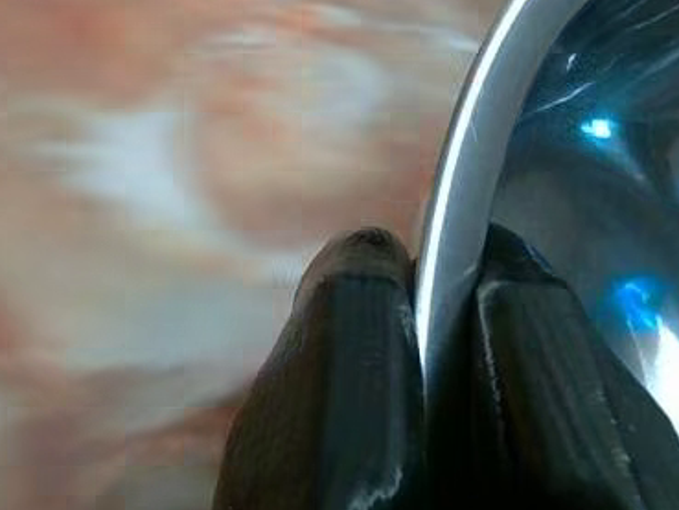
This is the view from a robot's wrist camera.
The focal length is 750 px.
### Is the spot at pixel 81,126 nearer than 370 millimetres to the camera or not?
yes

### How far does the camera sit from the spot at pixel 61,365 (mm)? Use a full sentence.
The picture puts the spot at pixel 61,365 at a depth of 152 millimetres.

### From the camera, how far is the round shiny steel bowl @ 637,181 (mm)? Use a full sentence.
The round shiny steel bowl @ 637,181 appears at a camera distance of 163 millimetres.

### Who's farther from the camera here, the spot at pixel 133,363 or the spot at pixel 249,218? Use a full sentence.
Between the spot at pixel 133,363 and the spot at pixel 249,218, the object deeper in the scene is the spot at pixel 249,218.

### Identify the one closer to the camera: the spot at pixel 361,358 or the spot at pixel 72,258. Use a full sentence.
For the spot at pixel 361,358 versus the spot at pixel 72,258, closer to the camera is the spot at pixel 361,358.

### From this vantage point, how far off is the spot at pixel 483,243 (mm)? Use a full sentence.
Measured from the camera, the spot at pixel 483,243 is 81 millimetres away.

